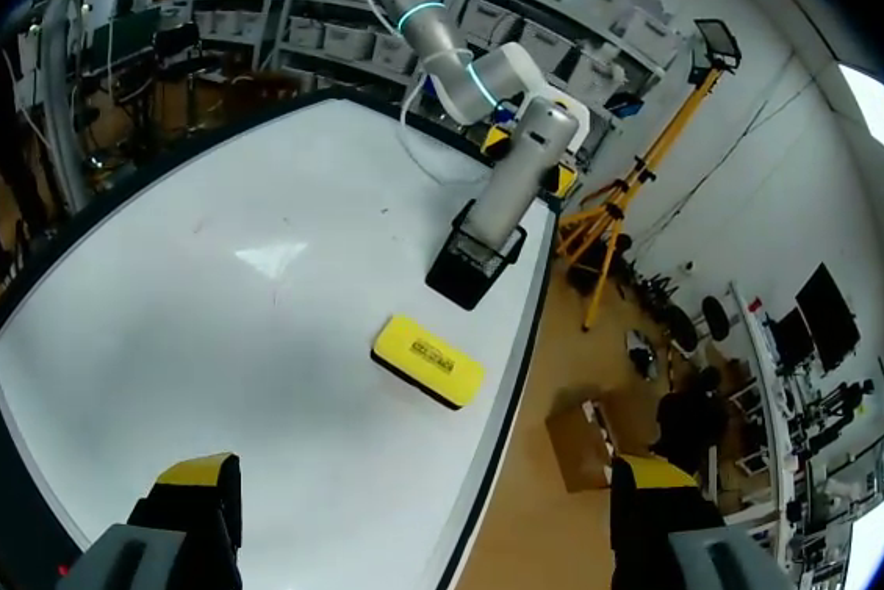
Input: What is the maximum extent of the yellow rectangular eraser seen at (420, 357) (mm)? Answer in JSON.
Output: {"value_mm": 109}
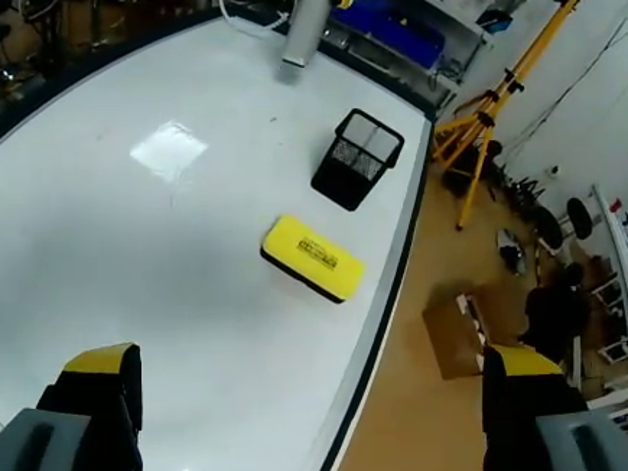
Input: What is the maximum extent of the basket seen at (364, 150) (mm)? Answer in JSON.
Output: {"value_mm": 120}
